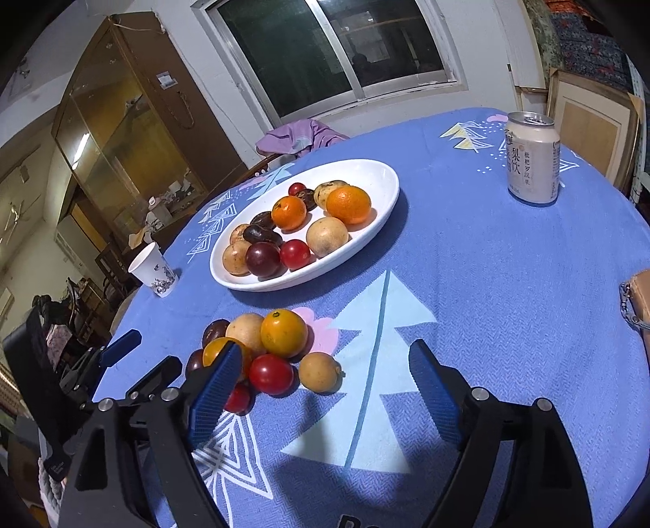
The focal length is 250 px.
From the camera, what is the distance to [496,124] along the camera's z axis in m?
0.320

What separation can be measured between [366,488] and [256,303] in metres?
0.208

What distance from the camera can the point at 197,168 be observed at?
42.35 inches

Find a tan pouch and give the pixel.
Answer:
(640, 301)

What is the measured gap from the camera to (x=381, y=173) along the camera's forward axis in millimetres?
295

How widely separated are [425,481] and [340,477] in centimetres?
5.1

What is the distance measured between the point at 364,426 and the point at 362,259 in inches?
6.04

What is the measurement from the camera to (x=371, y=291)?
21.0cm

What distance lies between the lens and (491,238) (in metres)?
0.191

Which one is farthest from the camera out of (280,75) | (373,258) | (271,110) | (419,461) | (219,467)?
(271,110)

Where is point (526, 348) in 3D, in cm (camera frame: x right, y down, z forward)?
(12.9, 4.6, 11.9)

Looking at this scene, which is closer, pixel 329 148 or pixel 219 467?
pixel 219 467

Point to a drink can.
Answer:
(534,158)

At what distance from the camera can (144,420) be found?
0.058 meters

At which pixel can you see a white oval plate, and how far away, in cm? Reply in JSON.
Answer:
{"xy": [385, 179], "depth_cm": 28.3}

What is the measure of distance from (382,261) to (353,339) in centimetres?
8.3

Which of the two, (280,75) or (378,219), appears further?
(280,75)

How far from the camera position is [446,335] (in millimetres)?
155

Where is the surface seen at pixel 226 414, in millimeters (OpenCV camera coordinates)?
(-86, 117, 179)

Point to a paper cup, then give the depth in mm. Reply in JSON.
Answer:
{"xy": [155, 269], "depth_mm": 356}

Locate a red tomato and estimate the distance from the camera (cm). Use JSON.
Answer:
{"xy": [270, 374], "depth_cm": 16.4}

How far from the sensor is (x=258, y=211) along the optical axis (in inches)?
15.25
